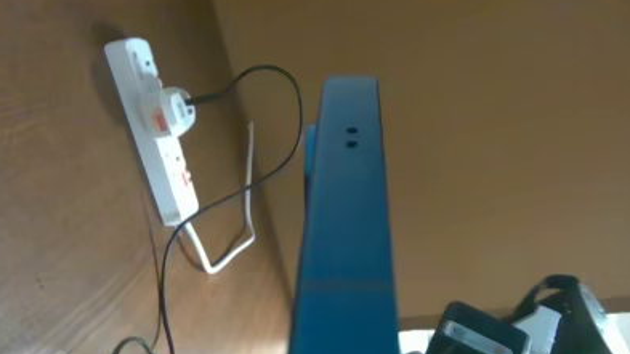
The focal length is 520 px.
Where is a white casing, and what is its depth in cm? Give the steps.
Pixel: (127, 52)
Edge pixels: (135, 39), (192, 211)
Apparent size = sqrt((192 - 135)^2 + (211 - 39)^2) = 181 px
Actual size ≈ 19.8 cm
Distance = focal length * actual size / apparent size = 520 * 19.8 / 181 = 56.9 cm
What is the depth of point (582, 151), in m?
0.921
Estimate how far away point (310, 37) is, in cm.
89.1
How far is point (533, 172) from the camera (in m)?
0.945
